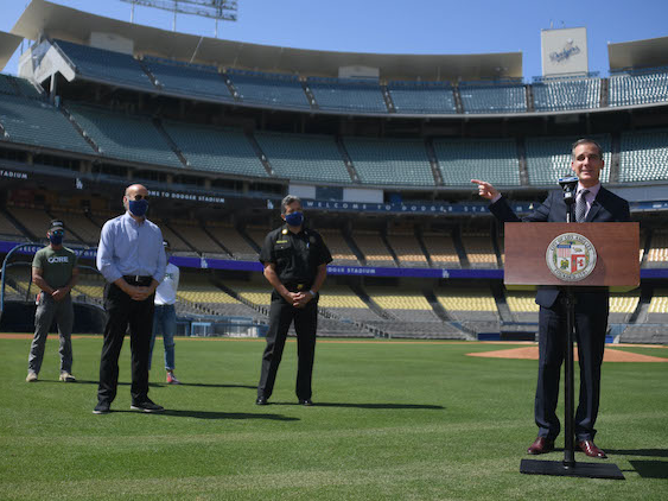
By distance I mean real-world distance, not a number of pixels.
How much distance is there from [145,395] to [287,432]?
1.99 m

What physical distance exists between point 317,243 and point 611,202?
11.5 ft

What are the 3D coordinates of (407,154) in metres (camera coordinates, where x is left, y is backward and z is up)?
(-6.05, -52.41, 7.85)

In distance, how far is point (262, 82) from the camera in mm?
52449

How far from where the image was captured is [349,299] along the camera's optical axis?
44.5 m

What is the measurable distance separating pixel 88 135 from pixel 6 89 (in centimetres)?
709

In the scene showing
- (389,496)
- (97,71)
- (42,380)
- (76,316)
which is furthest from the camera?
(97,71)

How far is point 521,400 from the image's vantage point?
25.4 ft

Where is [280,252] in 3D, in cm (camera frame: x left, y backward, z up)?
(60, -725, -2)

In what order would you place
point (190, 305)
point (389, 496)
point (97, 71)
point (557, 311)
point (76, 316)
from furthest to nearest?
point (97, 71), point (190, 305), point (76, 316), point (557, 311), point (389, 496)

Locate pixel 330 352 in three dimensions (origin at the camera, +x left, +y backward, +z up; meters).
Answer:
(0.11, -20.29, -3.22)

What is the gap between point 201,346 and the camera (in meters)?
22.6

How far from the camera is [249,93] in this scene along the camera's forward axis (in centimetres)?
5106

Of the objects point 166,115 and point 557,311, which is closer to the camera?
point 557,311

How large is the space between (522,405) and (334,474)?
13.5 ft

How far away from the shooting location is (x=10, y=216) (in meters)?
41.4

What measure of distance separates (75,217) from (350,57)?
26.5 m

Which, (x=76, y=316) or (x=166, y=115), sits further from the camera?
(x=166, y=115)

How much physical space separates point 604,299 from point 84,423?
4.37 metres

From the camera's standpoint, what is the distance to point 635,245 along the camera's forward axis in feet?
13.2

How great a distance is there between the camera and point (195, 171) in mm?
45565

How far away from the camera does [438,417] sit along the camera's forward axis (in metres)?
6.22

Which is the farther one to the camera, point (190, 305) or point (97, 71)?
point (97, 71)
